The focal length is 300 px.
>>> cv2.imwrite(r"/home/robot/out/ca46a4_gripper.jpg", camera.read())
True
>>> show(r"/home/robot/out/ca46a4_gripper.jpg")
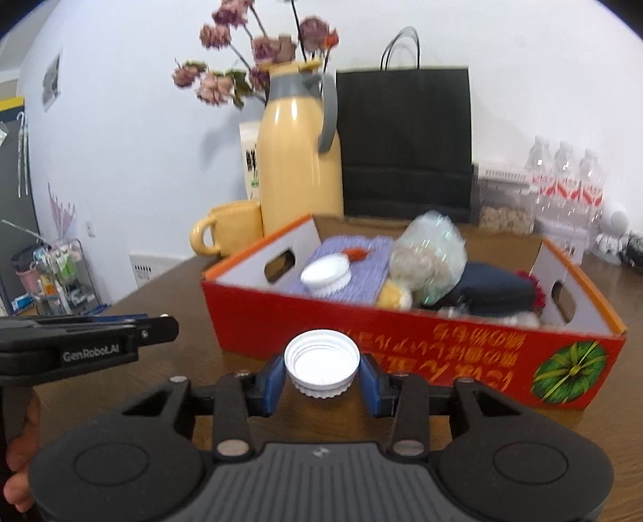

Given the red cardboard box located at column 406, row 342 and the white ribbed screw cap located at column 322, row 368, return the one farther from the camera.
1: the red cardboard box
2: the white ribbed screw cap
1
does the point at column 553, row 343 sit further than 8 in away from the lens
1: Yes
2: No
2
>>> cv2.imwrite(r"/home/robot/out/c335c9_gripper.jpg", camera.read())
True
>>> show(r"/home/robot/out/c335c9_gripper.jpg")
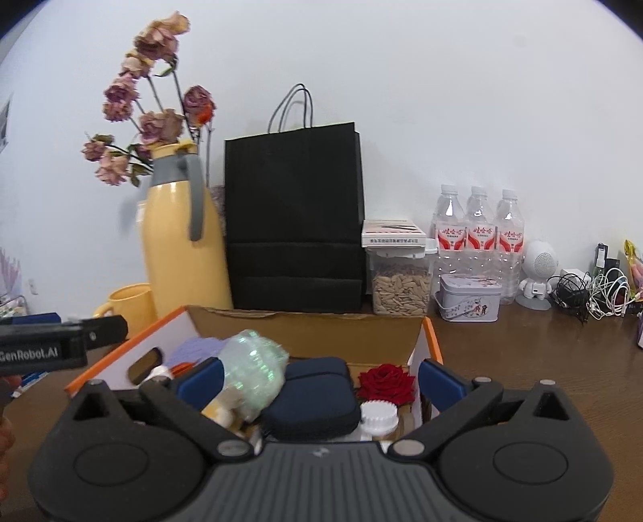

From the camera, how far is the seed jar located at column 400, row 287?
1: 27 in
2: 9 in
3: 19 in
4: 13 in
3
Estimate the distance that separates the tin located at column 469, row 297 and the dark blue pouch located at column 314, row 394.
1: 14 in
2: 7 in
1
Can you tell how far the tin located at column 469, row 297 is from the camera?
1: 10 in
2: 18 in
2
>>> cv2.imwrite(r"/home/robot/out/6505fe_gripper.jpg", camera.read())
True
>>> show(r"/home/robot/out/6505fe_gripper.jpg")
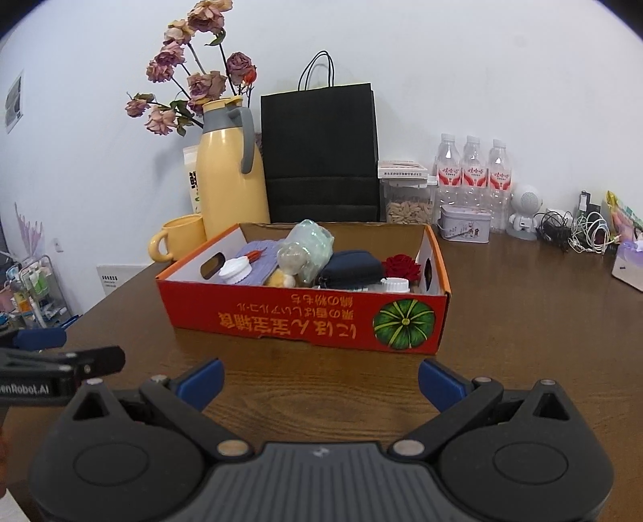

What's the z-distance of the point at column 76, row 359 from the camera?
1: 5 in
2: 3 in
1
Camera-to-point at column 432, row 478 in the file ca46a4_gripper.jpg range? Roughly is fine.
2 in
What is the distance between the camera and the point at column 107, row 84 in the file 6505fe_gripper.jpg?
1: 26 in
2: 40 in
1
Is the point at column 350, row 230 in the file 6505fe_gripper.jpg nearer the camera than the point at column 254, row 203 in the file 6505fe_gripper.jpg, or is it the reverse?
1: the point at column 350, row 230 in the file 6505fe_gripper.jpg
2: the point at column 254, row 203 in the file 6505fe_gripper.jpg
1
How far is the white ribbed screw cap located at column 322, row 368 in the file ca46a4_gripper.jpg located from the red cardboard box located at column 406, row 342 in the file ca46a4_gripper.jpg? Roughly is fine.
3 in
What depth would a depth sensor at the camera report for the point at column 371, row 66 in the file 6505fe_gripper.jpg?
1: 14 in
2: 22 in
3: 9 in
2
